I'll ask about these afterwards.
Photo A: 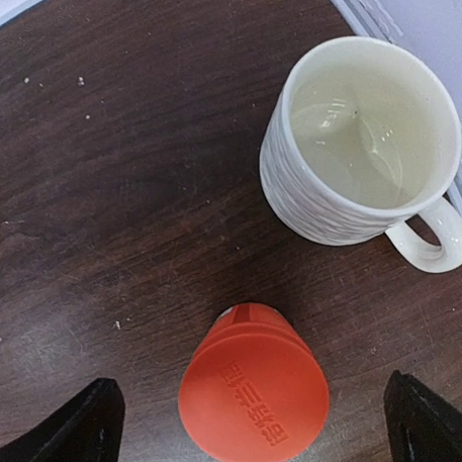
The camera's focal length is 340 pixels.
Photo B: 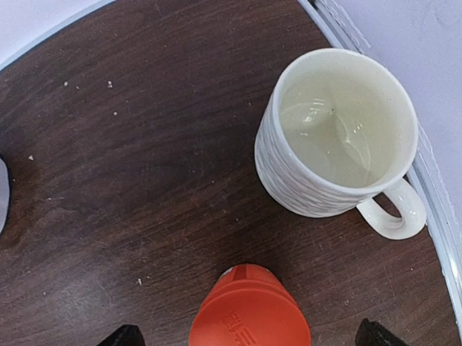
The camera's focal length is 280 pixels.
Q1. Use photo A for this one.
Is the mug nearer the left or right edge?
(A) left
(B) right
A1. (B)

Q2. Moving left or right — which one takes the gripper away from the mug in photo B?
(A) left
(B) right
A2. (A)

